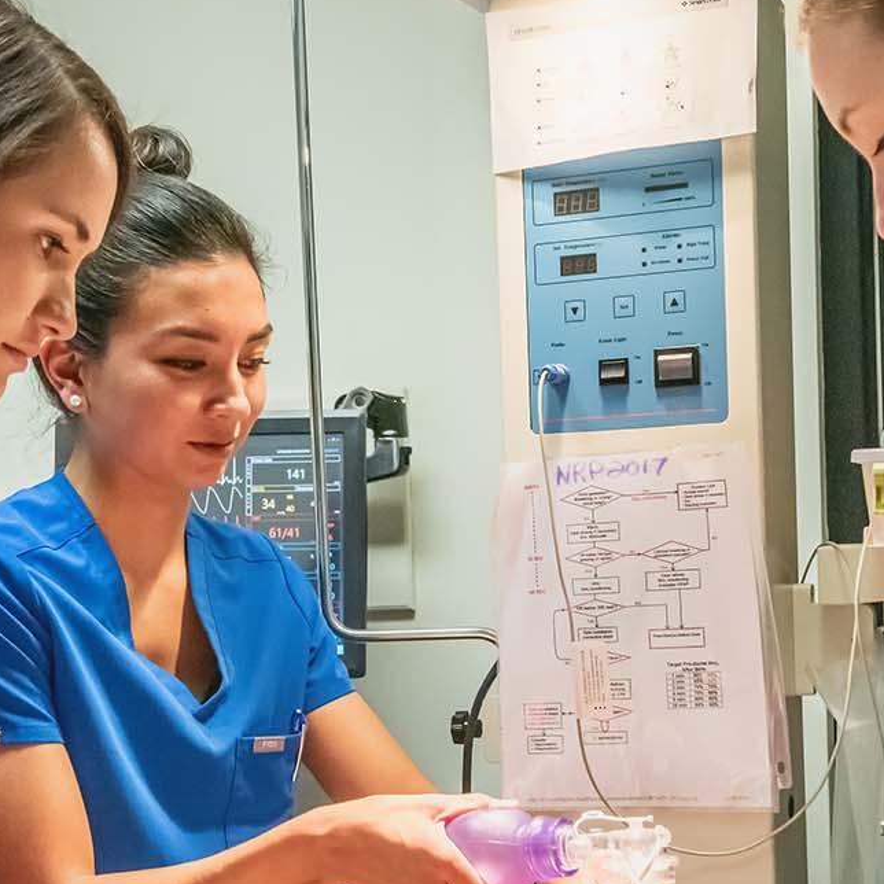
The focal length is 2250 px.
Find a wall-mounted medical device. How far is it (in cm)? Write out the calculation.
Pixel: (627, 290)
Edges: (621, 427), (636, 151)
Span in the image = sqrt((636 - 621)**2 + (427 - 151)**2) = 276 px
Real span ~ 28.6 cm
Distance = focal length * real span / span in the image = 2250 * 28.6 / 276 = 233.2 cm
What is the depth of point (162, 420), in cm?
198.2
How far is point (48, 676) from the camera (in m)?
1.884
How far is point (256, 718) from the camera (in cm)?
203.1
